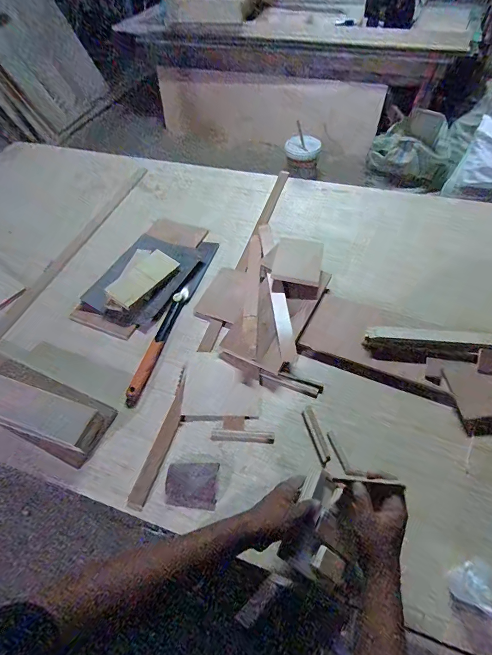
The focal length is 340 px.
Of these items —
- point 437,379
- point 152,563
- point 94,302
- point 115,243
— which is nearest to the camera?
point 152,563

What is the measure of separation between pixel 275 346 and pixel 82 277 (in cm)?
71.7

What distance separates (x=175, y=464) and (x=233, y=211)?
40.55 inches

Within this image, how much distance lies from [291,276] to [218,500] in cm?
56.7

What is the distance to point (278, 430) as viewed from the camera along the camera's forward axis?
0.729 metres

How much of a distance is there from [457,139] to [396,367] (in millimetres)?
1698

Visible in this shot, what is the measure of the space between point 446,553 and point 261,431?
0.386 metres

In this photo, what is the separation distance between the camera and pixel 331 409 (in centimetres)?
74.3

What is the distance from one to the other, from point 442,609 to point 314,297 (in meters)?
0.652

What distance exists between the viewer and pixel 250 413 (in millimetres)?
750

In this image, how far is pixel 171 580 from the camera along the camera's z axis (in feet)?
1.383

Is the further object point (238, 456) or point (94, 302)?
point (94, 302)

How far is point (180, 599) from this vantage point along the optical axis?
415 millimetres

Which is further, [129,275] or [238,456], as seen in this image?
[129,275]

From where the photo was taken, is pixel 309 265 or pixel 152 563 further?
pixel 309 265

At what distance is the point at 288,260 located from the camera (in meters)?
0.921

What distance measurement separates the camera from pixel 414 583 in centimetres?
57.0

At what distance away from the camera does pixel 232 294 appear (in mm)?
922

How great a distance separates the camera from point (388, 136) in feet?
6.105

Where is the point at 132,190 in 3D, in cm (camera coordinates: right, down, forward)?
(-43.4, -52.4, 128.7)

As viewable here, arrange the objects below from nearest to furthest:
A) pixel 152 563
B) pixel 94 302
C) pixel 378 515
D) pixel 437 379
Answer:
1. pixel 152 563
2. pixel 378 515
3. pixel 437 379
4. pixel 94 302

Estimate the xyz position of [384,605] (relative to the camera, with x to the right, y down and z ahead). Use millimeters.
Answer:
(173, 349, 423)

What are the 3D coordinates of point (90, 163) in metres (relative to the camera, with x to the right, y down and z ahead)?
(-0.517, -0.547, 1.125)
